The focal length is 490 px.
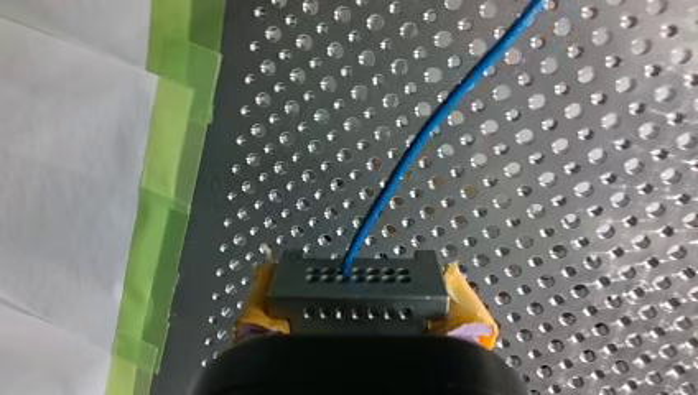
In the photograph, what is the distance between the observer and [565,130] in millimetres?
279

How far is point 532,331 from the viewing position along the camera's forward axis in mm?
317

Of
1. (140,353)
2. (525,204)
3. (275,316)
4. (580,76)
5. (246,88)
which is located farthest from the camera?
(140,353)

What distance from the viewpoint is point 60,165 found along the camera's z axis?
14.77 inches

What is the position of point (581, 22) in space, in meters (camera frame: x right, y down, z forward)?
(0.122, -0.100, 0.263)

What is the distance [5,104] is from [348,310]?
373mm

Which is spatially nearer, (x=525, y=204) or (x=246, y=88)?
(x=525, y=204)

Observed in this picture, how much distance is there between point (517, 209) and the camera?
0.297 m

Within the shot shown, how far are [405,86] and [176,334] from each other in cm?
25.7

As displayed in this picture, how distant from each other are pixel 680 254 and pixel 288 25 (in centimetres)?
26.5

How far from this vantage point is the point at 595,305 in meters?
0.303

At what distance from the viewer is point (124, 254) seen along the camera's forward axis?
1.244 feet

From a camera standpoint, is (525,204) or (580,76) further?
(525,204)

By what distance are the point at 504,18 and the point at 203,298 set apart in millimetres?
277

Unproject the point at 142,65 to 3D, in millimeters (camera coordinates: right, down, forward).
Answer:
(-138, -97, 330)

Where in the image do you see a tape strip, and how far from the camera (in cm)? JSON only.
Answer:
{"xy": [168, 165], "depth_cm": 34.6}

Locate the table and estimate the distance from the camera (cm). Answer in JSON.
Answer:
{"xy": [593, 204], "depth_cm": 28.6}

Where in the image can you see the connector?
(359,285)

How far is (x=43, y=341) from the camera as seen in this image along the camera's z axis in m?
0.431

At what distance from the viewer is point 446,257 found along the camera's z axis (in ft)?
1.040
